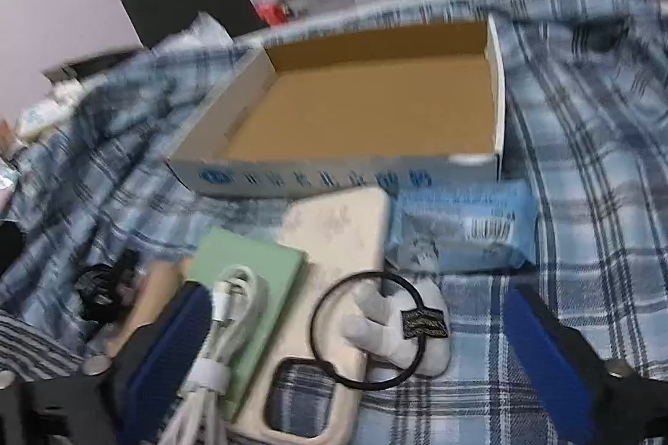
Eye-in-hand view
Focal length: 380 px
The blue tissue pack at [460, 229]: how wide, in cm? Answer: around 4.4 cm
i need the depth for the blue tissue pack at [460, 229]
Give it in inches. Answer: around 6.9 in
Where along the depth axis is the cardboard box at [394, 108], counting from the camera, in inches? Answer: around 12.0 in
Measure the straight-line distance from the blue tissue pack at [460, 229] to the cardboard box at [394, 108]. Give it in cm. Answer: around 15.4 cm
